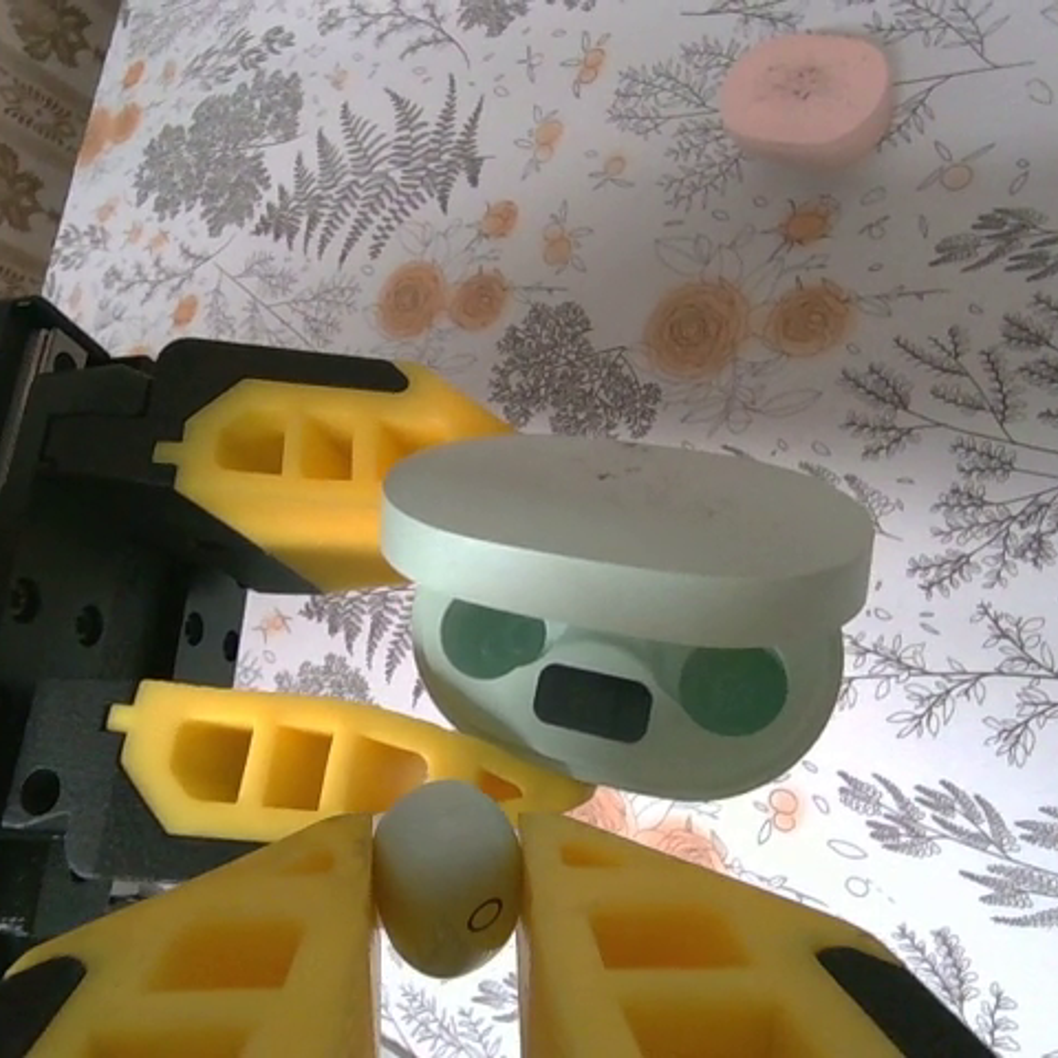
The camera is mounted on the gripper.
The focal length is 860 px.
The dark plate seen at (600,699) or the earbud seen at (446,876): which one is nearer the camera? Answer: the earbud
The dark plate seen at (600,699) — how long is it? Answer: 15 millimetres
